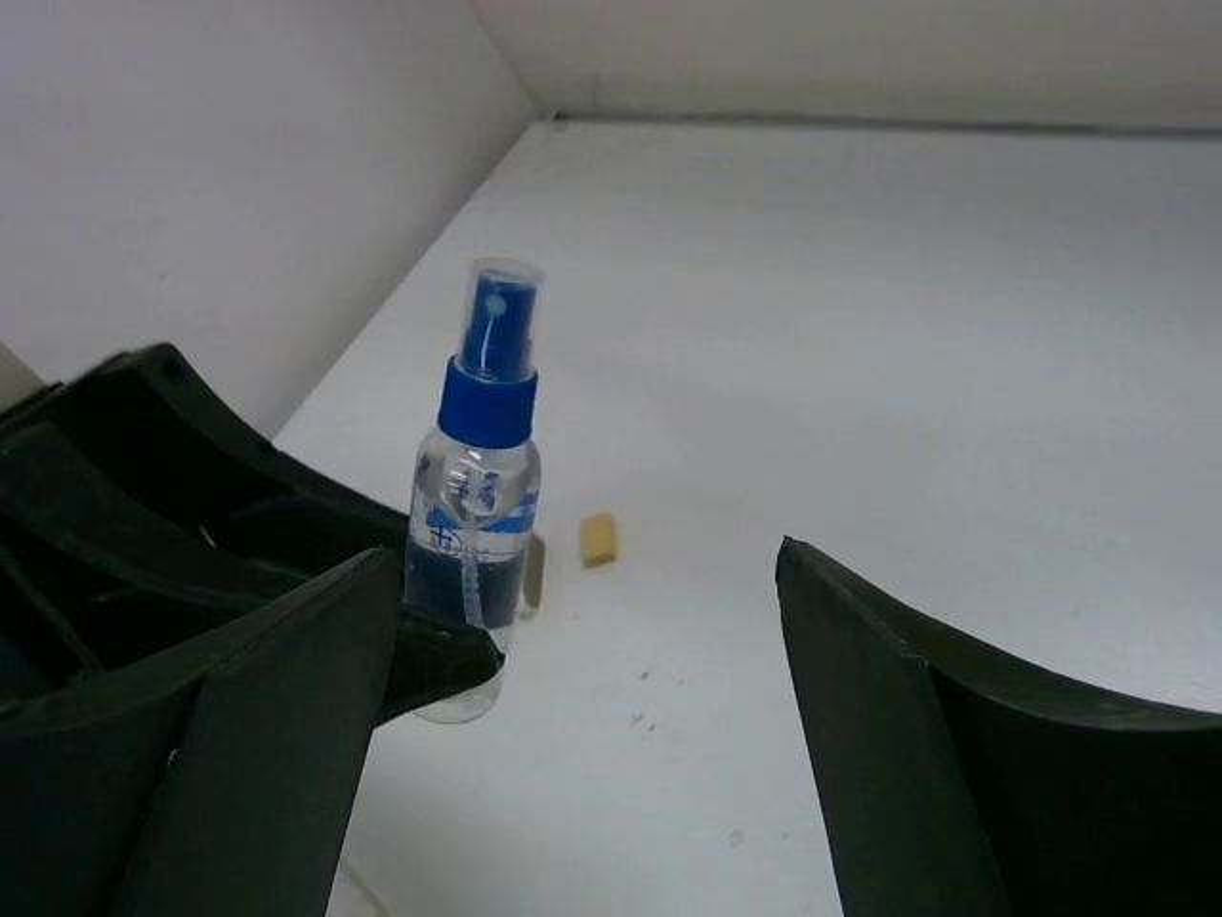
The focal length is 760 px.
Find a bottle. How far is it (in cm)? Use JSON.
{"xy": [478, 463], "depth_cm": 18.1}
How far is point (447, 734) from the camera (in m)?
0.509
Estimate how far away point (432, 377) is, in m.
0.733
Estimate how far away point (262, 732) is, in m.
0.091
